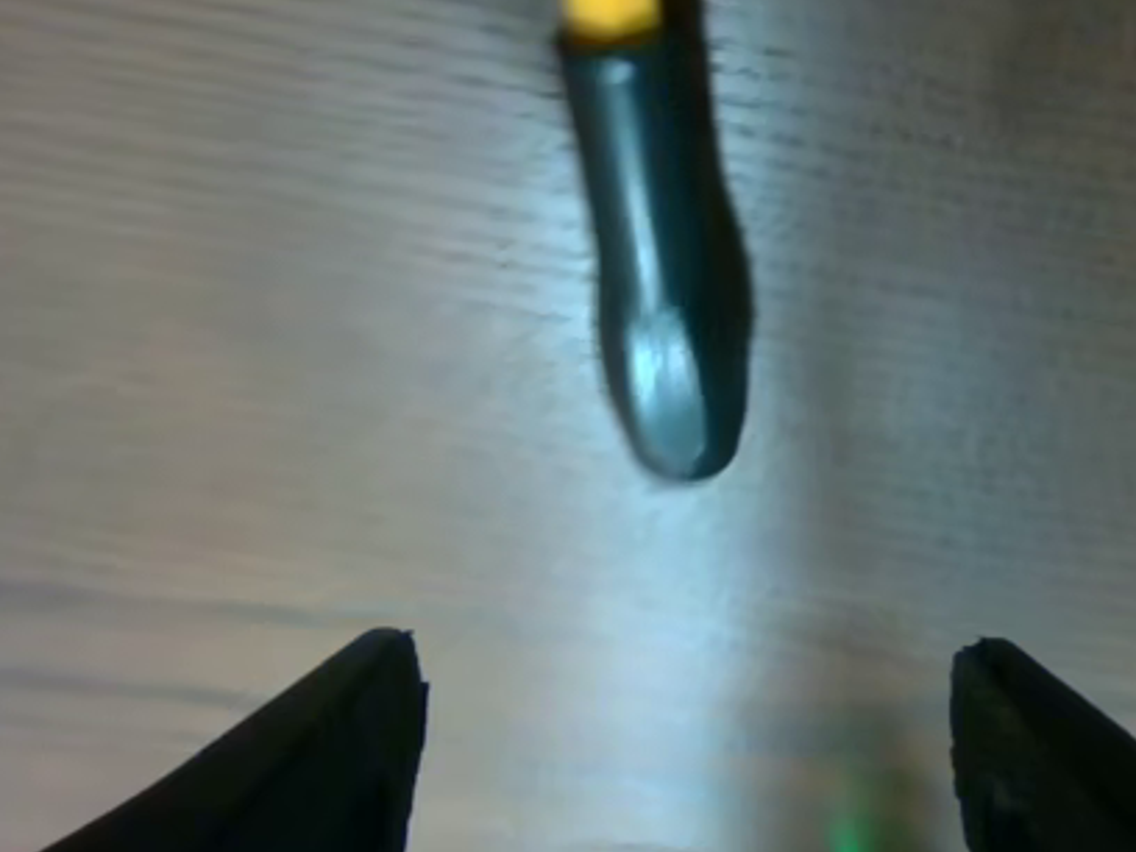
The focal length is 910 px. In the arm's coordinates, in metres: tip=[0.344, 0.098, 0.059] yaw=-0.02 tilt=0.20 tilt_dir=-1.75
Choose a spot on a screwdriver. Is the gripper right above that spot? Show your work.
Screwdriver: at (664, 316)
Going straight down, the gripper lands at: (697, 378)
Gap right in the picture ≈ -0.004 m
Gap up in the picture ≈ 0.012 m
Picture right, in the arm's axes = (cos(yaw), sin(yaw)) = (cos(-0.02), sin(-0.02)) = (1.000, -0.020)
Picture up, in the arm's axes = (-sin(yaw), cos(yaw)) = (0.020, 1.000)
Move = gap right × picture right + gap up × picture up = -0.004 × (1.000, -0.020) + 0.012 × (0.020, 1.000) = (-0.004, 0.012) m
Goal = tip + move = (0.344, 0.098) + (-0.004, 0.012) = (0.340, 0.110) m
Distance to move = √((-0.004)² + 0.012²) = 0.013 m
Lined up (within 0.02 m)? 0.013 < 0.02, so yes
